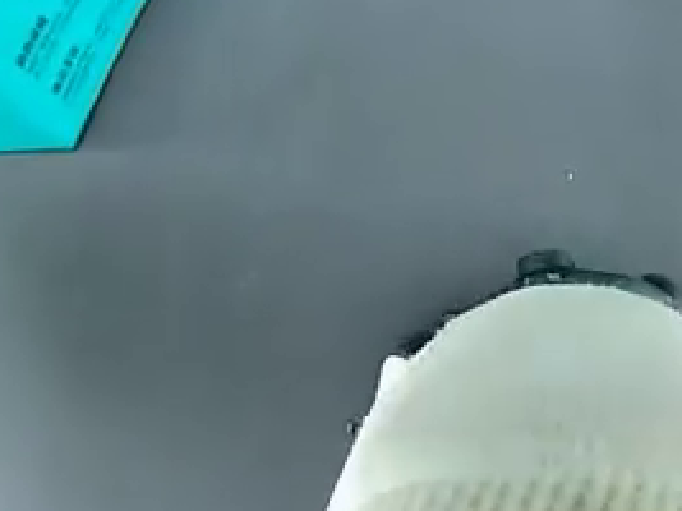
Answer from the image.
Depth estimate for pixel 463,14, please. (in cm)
16.9 centimeters.
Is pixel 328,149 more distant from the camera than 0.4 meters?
No.
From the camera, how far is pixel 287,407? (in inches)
6.0 inches.
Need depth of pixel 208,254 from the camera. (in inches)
6.7 inches.
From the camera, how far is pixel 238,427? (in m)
0.155 meters.
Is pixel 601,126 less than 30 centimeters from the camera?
Yes.
